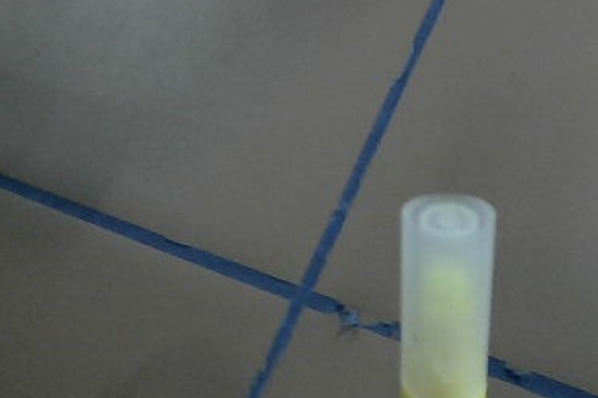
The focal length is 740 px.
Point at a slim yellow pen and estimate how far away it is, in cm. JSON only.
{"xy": [445, 229], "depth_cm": 12.8}
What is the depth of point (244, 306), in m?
0.447
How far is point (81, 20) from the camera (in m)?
0.641
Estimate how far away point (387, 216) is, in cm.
45.8
